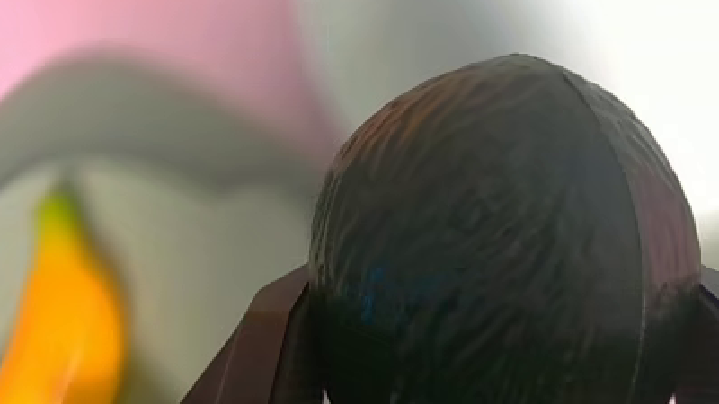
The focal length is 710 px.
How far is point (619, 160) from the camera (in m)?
0.10
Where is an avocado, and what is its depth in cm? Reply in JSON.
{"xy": [505, 255], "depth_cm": 9.5}
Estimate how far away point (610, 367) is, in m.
0.10
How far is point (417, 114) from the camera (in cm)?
10.7
